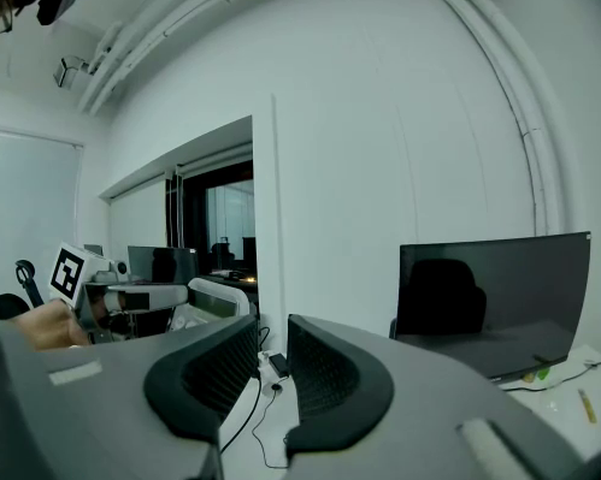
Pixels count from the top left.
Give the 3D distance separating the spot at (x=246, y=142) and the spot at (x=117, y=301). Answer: roughly 97.3 cm
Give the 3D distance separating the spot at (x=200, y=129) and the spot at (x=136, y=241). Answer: roughly 120.9 cm
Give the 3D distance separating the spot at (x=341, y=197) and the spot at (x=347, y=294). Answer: roughly 33.4 cm
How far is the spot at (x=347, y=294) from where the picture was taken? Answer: About 62.8 cm from the camera.
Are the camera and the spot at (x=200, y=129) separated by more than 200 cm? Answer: no
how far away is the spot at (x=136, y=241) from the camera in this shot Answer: Roughly 124.5 cm from the viewpoint.
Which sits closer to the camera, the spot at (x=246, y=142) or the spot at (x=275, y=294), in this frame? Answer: Pretty sure it's the spot at (x=275, y=294).
